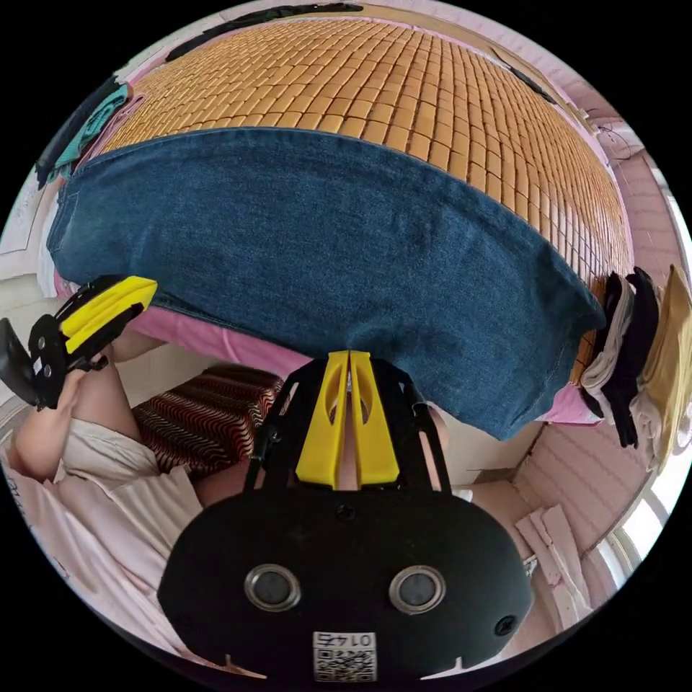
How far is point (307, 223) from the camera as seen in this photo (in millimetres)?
115

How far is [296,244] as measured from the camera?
11.9cm

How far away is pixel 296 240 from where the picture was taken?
0.118m

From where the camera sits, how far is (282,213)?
11.2 cm

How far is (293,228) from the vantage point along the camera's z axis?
115 millimetres

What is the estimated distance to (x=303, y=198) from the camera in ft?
0.367

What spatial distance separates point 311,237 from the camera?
0.117m
